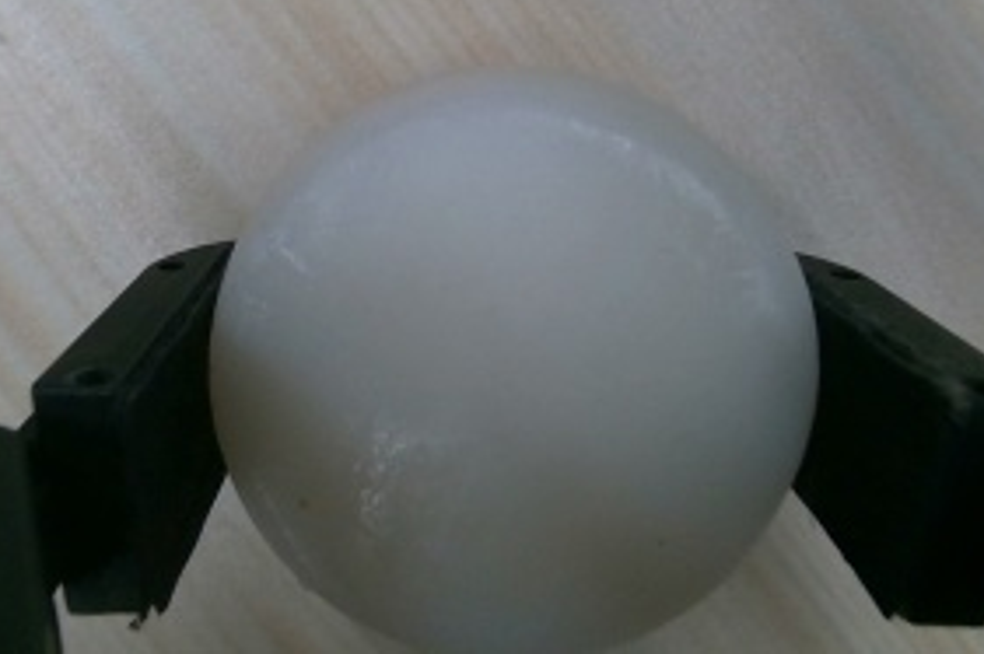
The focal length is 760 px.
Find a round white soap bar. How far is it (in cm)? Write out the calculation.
Location: (516, 375)
Endpoints: (215, 363), (814, 363)
Size in the image = 814 - 215 = 599 px
Actual size ≈ 6.1 cm
Depth = focal length × actual size / size in the image = 760 × 6.1 / 599 = 7.7 cm
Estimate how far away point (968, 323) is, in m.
0.111
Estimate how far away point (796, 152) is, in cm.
10.8
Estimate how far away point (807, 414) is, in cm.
7.9
